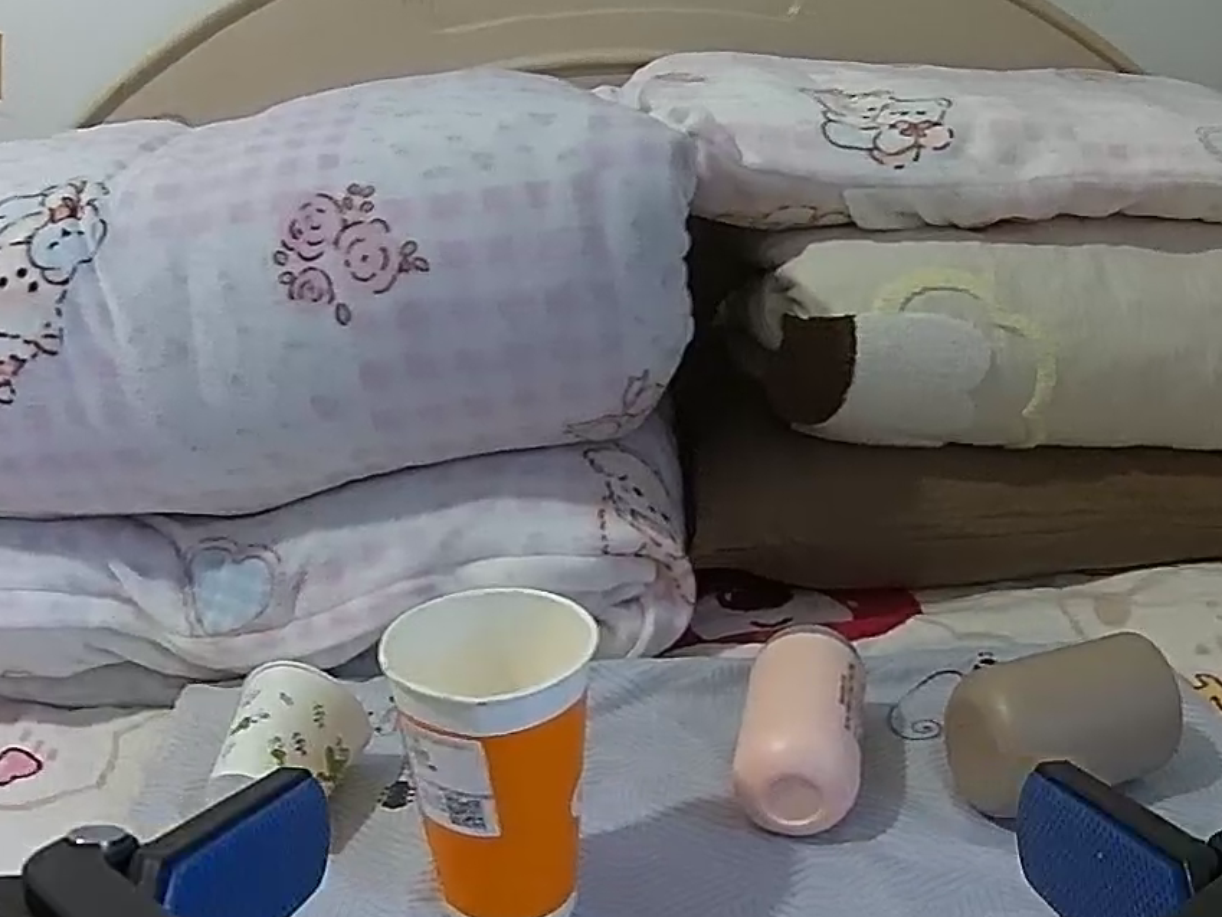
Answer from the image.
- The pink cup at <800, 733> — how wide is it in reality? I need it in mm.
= 58
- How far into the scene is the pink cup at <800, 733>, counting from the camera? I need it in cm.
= 49.0
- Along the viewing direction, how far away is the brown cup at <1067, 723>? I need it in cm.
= 47.3
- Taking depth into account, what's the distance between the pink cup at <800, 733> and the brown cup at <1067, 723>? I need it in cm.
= 12.6
